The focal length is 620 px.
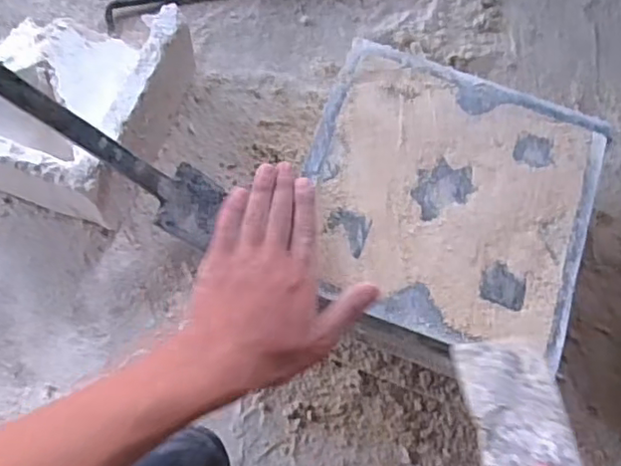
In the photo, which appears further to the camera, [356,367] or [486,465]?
[356,367]

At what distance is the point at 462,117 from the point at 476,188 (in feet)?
0.207

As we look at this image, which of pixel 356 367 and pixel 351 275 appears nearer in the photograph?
pixel 351 275

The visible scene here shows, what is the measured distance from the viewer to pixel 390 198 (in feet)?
1.615

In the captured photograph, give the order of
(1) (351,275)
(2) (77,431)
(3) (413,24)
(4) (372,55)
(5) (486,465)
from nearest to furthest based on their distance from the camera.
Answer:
(2) (77,431)
(5) (486,465)
(1) (351,275)
(4) (372,55)
(3) (413,24)

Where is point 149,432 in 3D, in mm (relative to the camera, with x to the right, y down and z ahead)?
(-87, 108, 327)

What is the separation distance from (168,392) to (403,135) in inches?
11.24

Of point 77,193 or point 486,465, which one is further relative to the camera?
point 77,193

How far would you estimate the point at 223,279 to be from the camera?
0.415m

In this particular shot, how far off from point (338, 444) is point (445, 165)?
0.263 meters

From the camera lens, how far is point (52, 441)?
0.301 m

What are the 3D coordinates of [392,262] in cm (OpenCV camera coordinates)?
(6.2, 2.2, 47.5)

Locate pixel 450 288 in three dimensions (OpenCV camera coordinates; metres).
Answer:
(0.105, 0.042, 0.475)

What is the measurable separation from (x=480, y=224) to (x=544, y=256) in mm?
55

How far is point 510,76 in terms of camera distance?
2.276ft

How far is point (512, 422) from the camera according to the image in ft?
1.401

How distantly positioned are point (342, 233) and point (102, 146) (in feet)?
0.681

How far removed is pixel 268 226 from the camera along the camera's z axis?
45.7cm

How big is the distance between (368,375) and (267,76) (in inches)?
13.03

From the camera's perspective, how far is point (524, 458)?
41.8cm

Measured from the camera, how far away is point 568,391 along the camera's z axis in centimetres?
60.4

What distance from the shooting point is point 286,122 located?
2.118 ft

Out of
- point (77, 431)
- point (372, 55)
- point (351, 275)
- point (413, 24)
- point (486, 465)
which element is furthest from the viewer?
point (413, 24)
